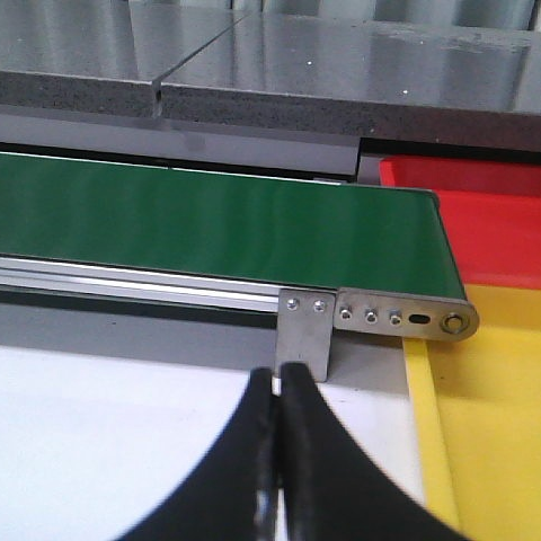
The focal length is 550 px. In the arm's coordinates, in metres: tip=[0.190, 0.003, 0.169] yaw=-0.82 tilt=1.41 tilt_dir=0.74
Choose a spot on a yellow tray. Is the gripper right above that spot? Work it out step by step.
Yellow tray: pixel (537, 429)
Spot straight below the gripper: below the picture
Error right in the picture ≈ 0.153 m
Error up in the picture ≈ 0.149 m
Picture right, in the arm's axes = (cos(yaw), sin(yaw)) = (cos(-0.82), sin(-0.82)) = (0.682, -0.731)
Picture up, in the arm's axes = (-sin(yaw), cos(yaw)) = (0.731, 0.682)
Move = error right × picture right + error up × picture up = 0.153 × (0.682, -0.731) + 0.149 × (0.731, 0.682) = (0.213, -0.010) m
New position = tip + move = (0.190, 0.003) + (0.213, -0.010) = (0.403, -0.007) m
Distance to move = √(0.213² + (-0.010)²) = 0.213 m
Lined up (within 0.02 m)? 0.213 ≥ 0.02, so no
